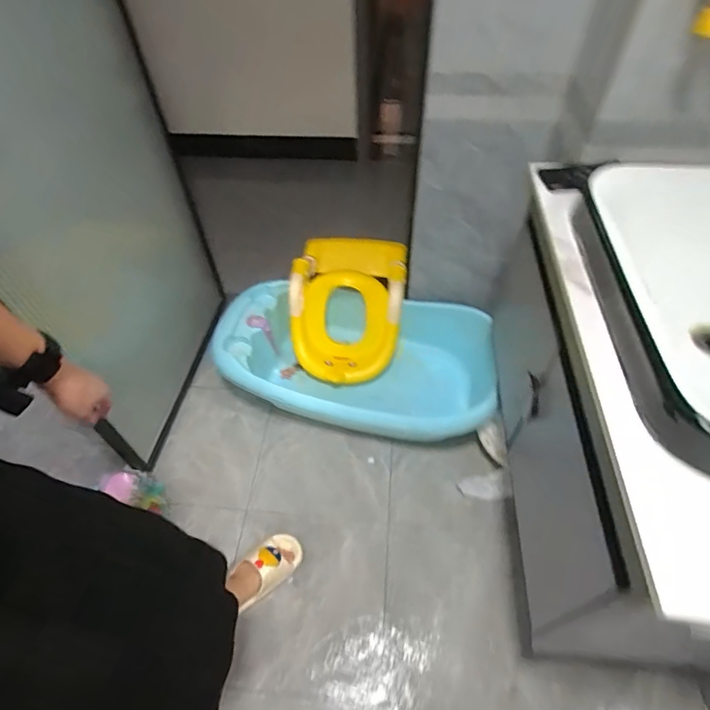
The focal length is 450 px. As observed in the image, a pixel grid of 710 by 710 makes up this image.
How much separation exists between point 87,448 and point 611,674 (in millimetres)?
1411

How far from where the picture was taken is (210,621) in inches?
28.47

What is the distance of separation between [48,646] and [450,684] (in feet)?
3.149

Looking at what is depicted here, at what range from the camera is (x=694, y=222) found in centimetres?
78.1

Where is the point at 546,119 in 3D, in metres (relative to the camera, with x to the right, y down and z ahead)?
(0.452, -0.555, 1.060)

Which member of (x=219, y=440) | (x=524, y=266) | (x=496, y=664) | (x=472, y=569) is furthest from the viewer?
(x=219, y=440)

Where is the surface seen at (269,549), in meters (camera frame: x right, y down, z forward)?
(-0.224, 0.509, 1.177)

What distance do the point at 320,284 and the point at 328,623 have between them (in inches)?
38.24

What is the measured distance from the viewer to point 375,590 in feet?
3.778

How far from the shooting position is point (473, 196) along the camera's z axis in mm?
1198

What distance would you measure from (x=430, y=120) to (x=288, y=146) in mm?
1470

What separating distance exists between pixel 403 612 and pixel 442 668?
141 millimetres

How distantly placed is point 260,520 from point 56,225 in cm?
94.1

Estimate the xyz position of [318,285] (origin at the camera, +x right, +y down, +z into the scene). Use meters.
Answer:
(-0.123, -0.229, 1.491)

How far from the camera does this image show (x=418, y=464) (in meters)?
1.339

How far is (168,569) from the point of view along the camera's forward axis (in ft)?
2.034

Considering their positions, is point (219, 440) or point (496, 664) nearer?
point (496, 664)

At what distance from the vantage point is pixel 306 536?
4.059ft

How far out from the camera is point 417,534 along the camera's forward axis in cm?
121.8

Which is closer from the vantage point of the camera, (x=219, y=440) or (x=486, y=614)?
(x=486, y=614)

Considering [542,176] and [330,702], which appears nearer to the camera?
[542,176]

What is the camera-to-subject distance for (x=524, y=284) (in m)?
1.342

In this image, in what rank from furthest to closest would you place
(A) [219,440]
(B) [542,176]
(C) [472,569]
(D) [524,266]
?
1. (A) [219,440]
2. (D) [524,266]
3. (C) [472,569]
4. (B) [542,176]
